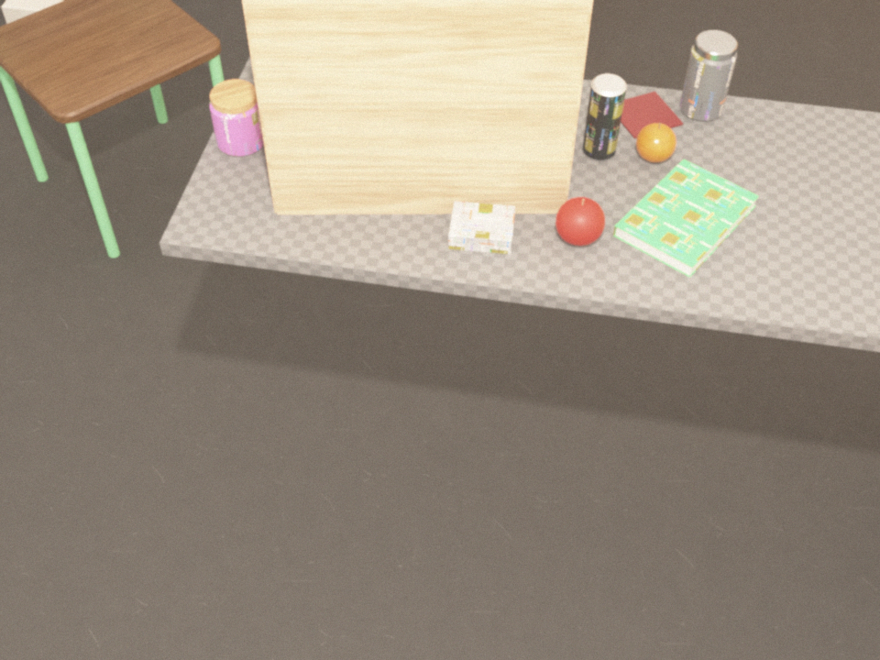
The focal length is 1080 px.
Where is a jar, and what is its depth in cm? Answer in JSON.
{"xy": [236, 117], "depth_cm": 165.6}
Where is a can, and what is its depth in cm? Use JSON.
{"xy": [603, 116], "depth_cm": 164.4}
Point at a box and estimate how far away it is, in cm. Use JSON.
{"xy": [481, 227], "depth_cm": 157.7}
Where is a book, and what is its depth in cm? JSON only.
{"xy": [686, 217], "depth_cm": 160.4}
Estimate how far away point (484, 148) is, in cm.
154.1
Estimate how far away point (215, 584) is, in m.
2.181
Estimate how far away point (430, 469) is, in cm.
235.9
